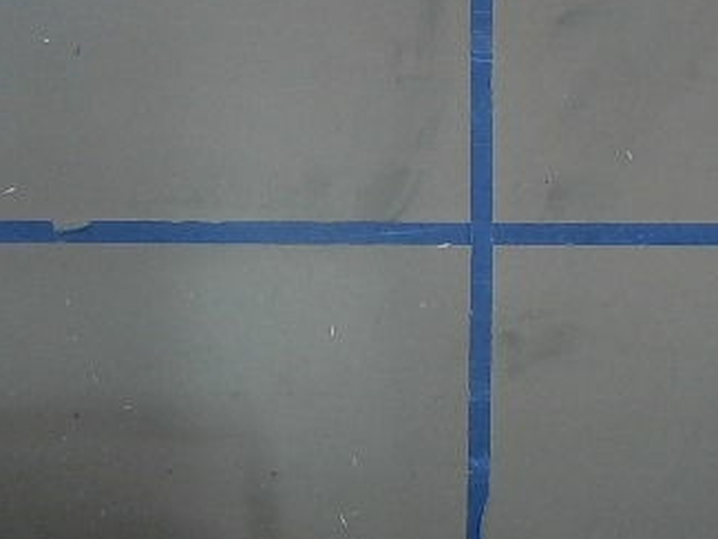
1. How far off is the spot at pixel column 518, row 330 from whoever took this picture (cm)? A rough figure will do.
45 centimetres.
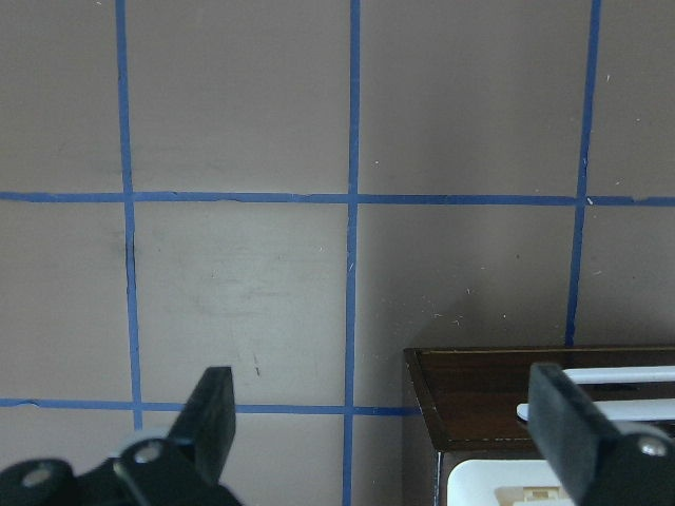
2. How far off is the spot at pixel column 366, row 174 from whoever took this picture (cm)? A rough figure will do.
51 centimetres.
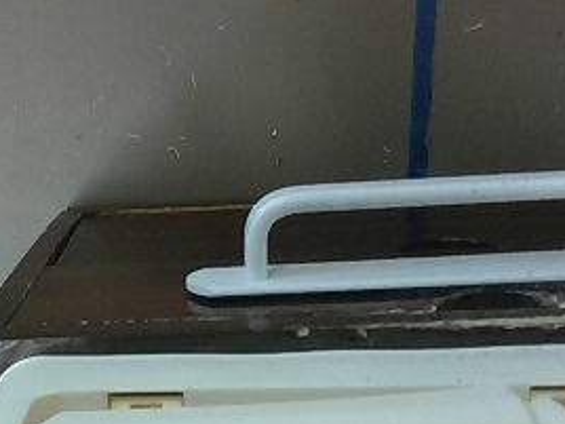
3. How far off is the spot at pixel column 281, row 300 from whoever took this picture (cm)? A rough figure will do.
34 centimetres.
